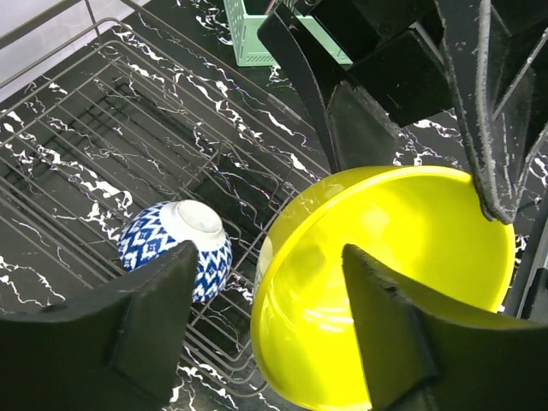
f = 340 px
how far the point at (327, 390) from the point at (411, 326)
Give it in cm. 8.7
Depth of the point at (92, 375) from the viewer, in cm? 6.2
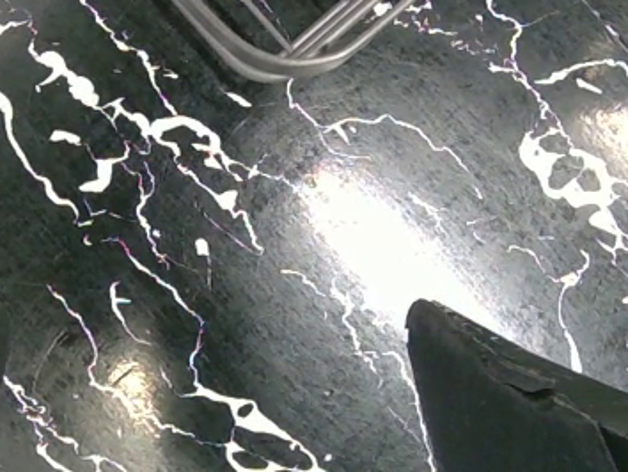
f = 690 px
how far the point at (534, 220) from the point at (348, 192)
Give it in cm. 7.6
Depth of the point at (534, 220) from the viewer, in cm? 28.9
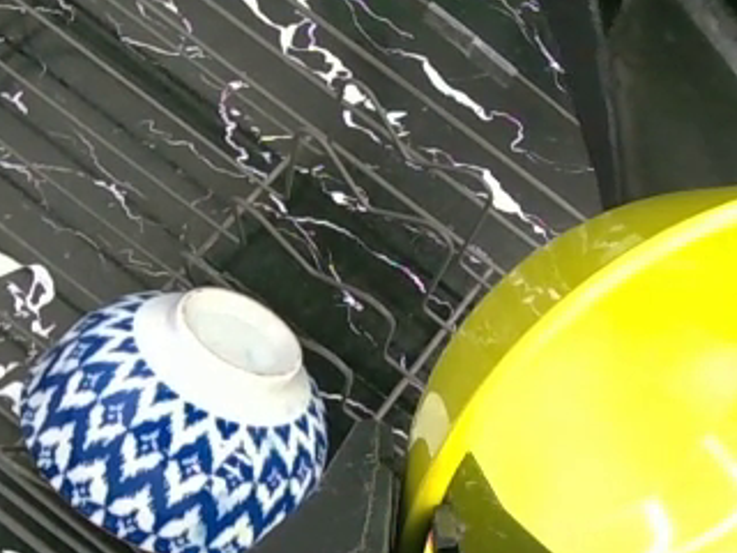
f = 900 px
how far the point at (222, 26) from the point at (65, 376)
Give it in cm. 24.8
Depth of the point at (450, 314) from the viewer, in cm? 44.3
